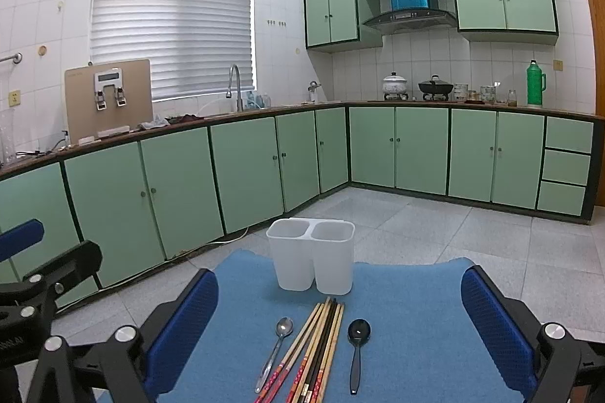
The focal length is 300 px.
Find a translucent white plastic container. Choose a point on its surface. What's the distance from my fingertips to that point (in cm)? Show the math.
Where the fingertips would meet: at (342, 265), depth: about 12.9 cm
Translucent white plastic container: at (335, 264), depth: about 49.3 cm
Ahead = object depth - fingertip depth = 49.3 - 12.9 = 36.4 cm
Right of the fingertips: about -0.8 cm
Down from the fingertips: about 9.9 cm
Total distance = sqrt(ahead^2 + right^2 + down^2) = sqrt(36.4^2 + (-0.8)^2 + 9.9^2) = 37.7 cm
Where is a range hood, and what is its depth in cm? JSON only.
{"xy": [414, 19], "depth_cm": 212.4}
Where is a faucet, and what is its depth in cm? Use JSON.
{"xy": [232, 67], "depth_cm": 197.7}
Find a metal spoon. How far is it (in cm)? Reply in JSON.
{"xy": [284, 325], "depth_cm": 43.5}
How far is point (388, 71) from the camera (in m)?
2.84
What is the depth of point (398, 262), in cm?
151.5
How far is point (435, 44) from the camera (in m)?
2.49
